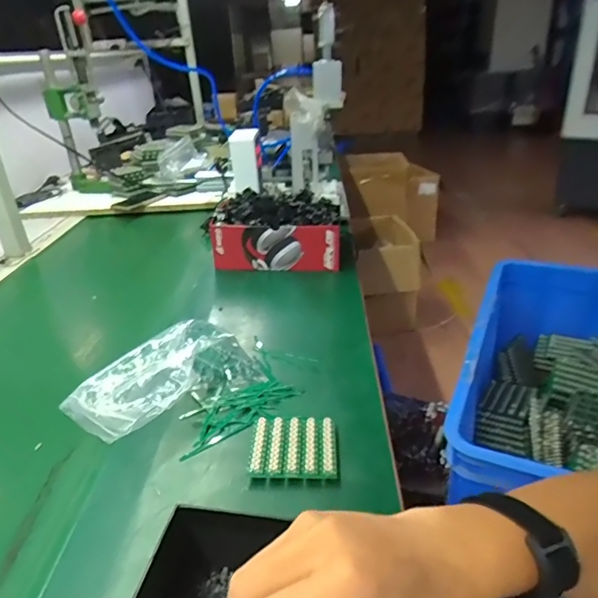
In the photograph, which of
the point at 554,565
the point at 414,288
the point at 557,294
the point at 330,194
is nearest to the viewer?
the point at 554,565

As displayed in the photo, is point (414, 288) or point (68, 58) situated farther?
point (414, 288)

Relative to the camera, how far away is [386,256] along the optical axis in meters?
1.86

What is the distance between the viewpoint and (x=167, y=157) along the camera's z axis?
135.8 cm

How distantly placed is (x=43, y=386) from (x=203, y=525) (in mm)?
710

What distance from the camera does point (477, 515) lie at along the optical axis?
275 millimetres

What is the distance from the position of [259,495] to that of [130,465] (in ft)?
0.47

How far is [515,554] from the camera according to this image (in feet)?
0.84

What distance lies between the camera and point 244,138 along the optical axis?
3.490 feet

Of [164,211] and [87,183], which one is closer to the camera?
[164,211]

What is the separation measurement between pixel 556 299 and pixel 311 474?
2.754ft

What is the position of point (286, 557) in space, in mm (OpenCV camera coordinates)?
(-6, 115, 215)

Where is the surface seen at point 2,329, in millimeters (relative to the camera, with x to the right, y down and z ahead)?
(-546, 56, 882)

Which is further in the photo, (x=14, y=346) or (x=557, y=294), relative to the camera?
(x=557, y=294)

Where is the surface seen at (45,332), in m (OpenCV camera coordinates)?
(-0.505, 0.067, 0.956)

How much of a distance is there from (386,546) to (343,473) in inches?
10.33

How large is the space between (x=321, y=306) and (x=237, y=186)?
427mm

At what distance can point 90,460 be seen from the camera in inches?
20.05

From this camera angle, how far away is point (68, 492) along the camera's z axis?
474mm

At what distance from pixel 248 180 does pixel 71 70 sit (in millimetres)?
718

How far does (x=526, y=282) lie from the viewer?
1052mm

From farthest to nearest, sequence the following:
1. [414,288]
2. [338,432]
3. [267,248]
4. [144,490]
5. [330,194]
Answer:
[414,288] > [330,194] > [267,248] > [338,432] > [144,490]

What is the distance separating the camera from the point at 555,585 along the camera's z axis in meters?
0.26
